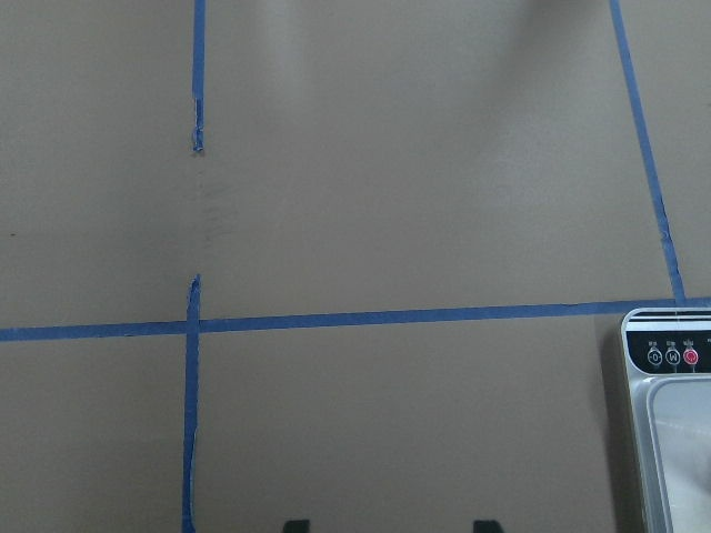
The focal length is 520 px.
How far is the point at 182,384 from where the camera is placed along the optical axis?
1.287 feet

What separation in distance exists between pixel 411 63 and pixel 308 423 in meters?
0.328

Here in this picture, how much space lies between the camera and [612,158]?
1.513 ft

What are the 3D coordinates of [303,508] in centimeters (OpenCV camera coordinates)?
(-3.8, 17.4, 37.6)

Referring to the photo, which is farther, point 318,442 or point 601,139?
point 601,139

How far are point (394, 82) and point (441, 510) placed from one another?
0.358 meters

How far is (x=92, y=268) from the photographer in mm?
410

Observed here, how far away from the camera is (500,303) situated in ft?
1.387

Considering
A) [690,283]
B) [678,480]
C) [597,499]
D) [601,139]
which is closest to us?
[678,480]

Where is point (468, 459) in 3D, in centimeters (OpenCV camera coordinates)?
(8.5, 14.4, 39.1)

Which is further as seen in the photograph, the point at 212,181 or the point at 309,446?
the point at 212,181

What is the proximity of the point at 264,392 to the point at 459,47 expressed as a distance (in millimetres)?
354

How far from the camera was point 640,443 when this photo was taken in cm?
37.9

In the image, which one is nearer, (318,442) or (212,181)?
(318,442)

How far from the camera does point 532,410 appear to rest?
0.403m

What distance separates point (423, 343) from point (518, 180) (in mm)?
167

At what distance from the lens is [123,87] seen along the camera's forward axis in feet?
1.477

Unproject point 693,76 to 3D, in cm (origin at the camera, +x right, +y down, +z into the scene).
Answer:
(32.0, -18.4, 48.7)

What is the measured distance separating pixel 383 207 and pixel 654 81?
28.9 centimetres

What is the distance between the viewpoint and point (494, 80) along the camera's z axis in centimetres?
47.4

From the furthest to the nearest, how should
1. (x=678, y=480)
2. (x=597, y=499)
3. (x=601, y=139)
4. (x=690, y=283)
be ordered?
(x=601, y=139), (x=690, y=283), (x=597, y=499), (x=678, y=480)

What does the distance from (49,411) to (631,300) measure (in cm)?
46.6

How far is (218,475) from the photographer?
378mm
